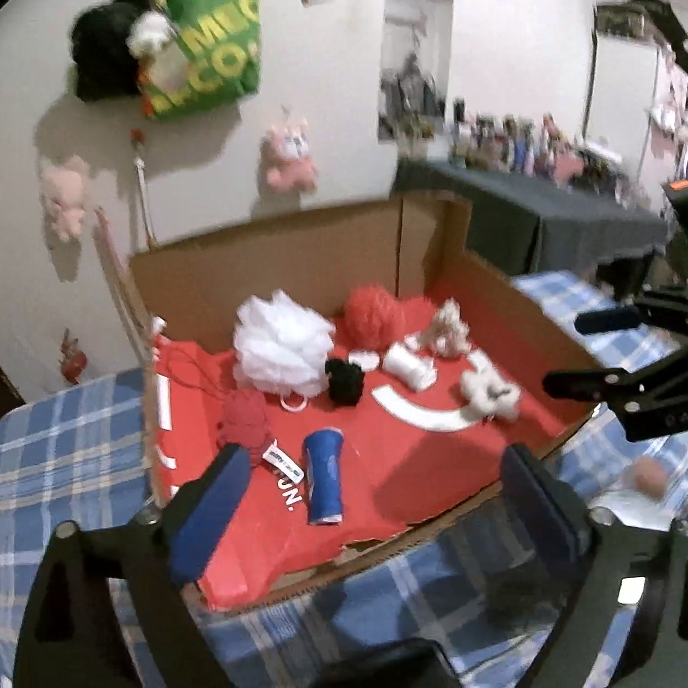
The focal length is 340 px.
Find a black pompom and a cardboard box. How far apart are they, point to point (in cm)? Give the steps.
Black pompom: pixel (344, 377), depth ≈ 28.1 cm
Cardboard box: pixel (406, 243), depth ≈ 37.7 cm
Offset across the image ≈ 16.0 cm
Depth offset = 37.7 - 28.1 = 9.6 cm
Distance = sqrt(offset across the image^2 + depth offset^2) = sqrt(16.0^2 + 9.6^2) = 18.7 cm
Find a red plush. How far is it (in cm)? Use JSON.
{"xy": [372, 312], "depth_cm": 32.6}
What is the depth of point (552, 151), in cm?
112.9
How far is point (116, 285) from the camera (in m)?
0.917
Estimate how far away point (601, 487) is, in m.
0.239
